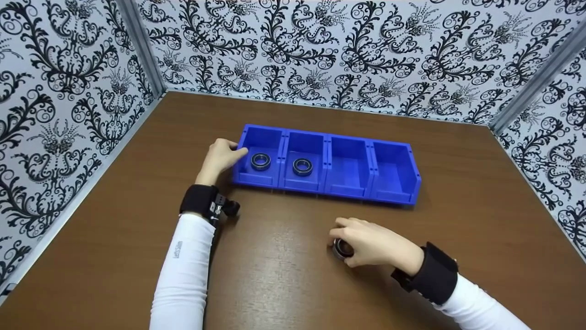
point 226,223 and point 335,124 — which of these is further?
point 335,124

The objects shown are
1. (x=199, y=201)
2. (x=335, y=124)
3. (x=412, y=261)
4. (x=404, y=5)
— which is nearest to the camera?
(x=412, y=261)

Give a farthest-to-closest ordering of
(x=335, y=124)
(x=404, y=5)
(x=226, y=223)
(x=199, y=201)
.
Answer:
1. (x=335, y=124)
2. (x=404, y=5)
3. (x=226, y=223)
4. (x=199, y=201)

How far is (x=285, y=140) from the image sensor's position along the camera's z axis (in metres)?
0.59

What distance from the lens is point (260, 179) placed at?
0.56 metres

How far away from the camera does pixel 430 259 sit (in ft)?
1.17

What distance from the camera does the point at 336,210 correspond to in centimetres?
55.5

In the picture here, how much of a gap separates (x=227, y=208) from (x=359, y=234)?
26.2cm

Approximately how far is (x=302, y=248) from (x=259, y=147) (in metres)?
0.28

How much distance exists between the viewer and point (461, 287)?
34.3 centimetres

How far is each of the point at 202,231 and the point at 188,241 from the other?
2.8cm

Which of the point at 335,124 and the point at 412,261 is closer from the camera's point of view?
the point at 412,261

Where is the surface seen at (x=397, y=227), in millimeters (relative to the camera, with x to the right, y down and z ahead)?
(228, 138, 512)

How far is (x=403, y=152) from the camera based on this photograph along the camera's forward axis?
2.065ft

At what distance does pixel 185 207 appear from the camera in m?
0.44

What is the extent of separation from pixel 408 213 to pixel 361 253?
0.22m

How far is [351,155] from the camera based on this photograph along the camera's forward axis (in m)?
0.63

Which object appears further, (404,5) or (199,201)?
(404,5)

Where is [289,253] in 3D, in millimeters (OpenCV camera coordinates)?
(-4, 181, 478)

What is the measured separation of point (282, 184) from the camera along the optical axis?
1.820ft

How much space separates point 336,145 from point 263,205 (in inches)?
9.57

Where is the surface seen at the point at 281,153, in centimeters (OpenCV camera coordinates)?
(-2.3, -2.2, 56.3)

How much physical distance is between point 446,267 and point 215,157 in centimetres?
44.1
